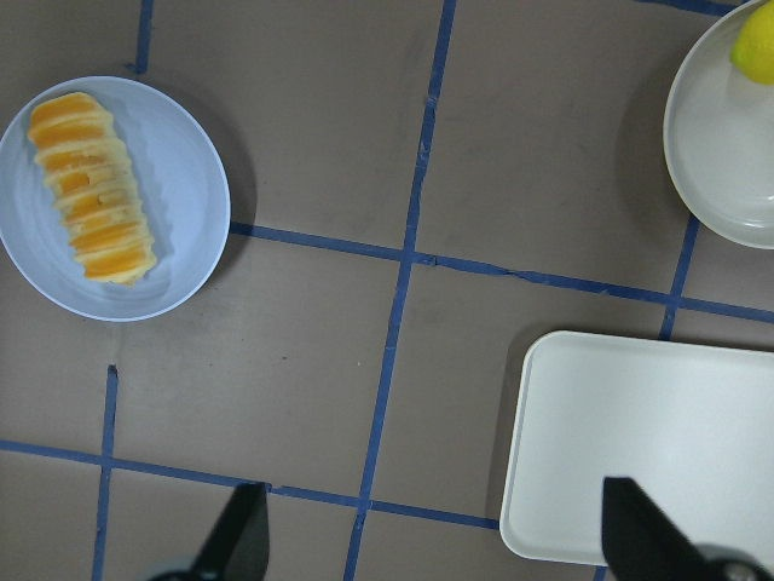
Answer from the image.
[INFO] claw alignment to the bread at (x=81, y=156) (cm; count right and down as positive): (-25.4, -13.1)
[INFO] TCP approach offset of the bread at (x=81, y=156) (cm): 29.5
